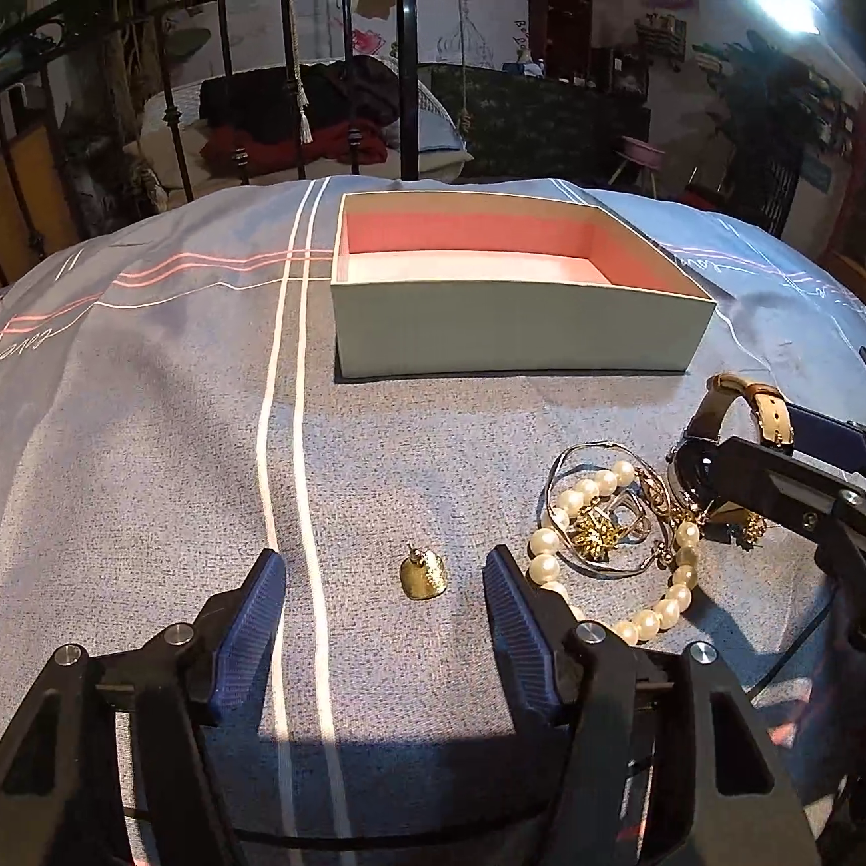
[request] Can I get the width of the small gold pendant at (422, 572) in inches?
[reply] 0.5 inches
